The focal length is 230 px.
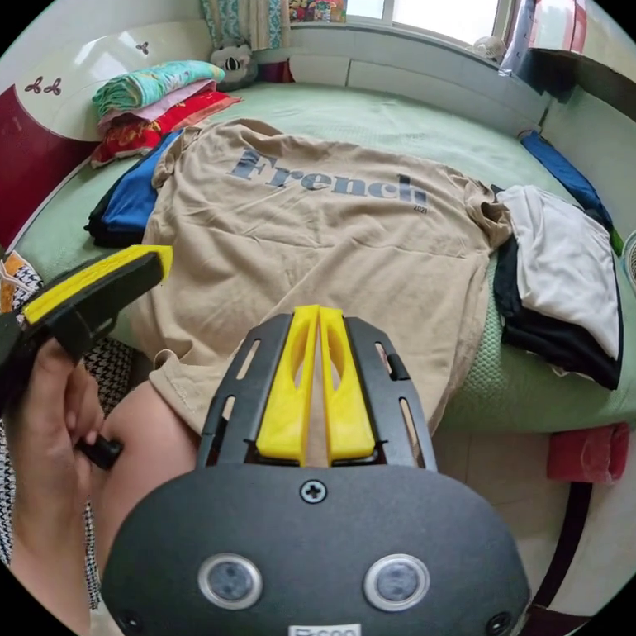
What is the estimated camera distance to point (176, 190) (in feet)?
1.14

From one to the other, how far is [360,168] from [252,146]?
25.3cm

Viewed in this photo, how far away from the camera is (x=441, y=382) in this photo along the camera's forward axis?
246 millimetres

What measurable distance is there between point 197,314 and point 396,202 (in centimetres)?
40.7

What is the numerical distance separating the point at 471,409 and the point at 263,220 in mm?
452

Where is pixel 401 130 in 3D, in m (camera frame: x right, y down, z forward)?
(0.306, -0.693, 0.655)

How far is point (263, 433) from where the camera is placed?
0.208 feet

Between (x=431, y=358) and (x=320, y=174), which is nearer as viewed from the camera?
(x=431, y=358)

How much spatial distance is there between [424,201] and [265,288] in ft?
1.20

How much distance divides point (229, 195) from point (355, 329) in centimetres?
41.6

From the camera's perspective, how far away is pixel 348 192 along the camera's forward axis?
421 millimetres

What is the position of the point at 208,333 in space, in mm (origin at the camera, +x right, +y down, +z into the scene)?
(-160, 22, 317)

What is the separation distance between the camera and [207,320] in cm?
31.9

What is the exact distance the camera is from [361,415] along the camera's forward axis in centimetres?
6.8

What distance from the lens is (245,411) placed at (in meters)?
0.07

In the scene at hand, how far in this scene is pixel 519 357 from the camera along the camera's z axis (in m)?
0.26

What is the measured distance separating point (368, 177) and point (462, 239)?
0.806 feet

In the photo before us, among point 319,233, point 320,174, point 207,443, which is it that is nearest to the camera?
point 207,443

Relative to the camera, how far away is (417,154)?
1.746 ft

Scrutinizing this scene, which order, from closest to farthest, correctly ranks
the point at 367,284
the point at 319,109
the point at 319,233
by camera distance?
the point at 367,284
the point at 319,233
the point at 319,109

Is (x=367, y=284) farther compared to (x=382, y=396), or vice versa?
(x=367, y=284)

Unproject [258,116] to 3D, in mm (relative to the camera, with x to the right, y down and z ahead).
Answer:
(-237, -785, 689)
